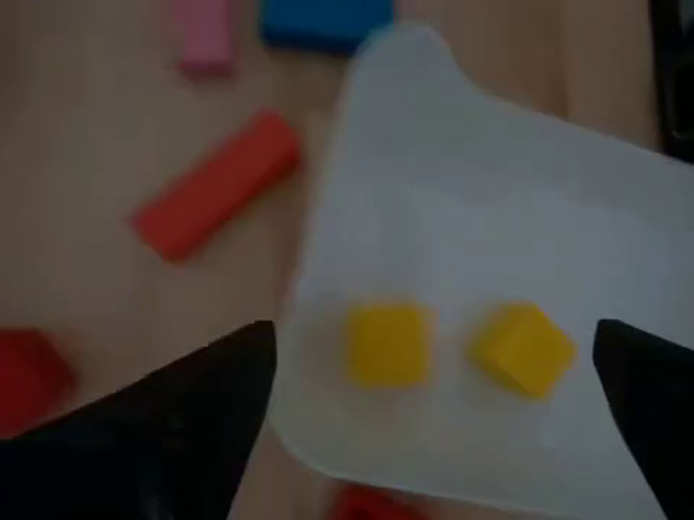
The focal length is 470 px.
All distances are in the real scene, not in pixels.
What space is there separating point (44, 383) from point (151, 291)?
51 mm

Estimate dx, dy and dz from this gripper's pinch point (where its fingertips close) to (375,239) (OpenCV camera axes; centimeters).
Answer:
(-0.8, -3.0, 10.9)

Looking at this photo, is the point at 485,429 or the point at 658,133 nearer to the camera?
the point at 485,429

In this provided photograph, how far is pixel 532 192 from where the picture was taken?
0.222m

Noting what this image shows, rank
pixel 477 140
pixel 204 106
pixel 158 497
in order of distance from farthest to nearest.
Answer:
pixel 204 106
pixel 477 140
pixel 158 497

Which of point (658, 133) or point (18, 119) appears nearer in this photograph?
point (18, 119)

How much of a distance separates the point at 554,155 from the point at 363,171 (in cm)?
8.5

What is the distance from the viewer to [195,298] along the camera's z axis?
21.2 cm

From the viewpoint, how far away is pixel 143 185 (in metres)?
0.216

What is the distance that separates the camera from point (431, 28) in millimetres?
238

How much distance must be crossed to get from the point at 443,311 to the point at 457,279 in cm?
1.7

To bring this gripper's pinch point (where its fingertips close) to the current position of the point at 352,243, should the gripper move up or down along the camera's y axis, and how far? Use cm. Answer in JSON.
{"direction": "up", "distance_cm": 2.8}

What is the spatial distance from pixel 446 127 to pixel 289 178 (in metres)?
0.075

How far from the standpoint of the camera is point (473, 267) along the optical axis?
22.1 cm

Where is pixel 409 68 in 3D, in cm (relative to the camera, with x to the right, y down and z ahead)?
(2.2, -6.6, 16.0)

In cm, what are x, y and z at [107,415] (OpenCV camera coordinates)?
(-3.2, 2.1, 6.7)

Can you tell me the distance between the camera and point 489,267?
0.222m

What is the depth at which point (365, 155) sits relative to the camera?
0.212 m

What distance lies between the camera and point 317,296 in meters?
0.213

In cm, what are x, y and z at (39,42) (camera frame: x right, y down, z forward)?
(-13.4, -9.6, 22.0)

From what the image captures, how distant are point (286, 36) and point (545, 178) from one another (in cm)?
13.8

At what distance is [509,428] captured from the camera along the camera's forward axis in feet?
0.686

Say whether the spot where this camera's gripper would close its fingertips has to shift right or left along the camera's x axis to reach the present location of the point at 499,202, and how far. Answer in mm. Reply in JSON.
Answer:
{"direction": "right", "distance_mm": 53}

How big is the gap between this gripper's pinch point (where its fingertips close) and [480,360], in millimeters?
109

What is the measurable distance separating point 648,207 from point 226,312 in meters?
0.203

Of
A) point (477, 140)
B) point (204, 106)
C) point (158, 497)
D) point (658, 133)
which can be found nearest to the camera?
point (158, 497)
